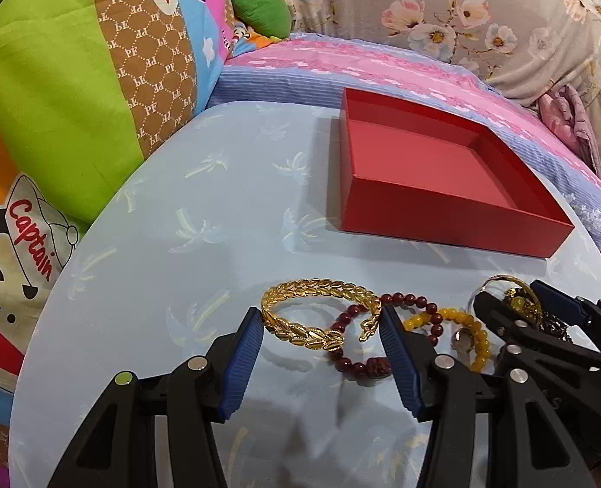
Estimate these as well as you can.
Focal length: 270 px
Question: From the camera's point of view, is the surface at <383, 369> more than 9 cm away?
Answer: Yes.

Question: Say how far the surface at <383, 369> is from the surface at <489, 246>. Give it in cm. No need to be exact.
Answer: 15 cm.

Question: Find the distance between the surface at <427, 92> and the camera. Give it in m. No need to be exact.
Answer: 0.45 m.

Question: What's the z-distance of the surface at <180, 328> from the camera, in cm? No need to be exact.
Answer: 14 cm.

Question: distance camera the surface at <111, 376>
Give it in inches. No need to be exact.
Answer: 4 in.

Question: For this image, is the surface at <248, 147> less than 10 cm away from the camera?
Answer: No.

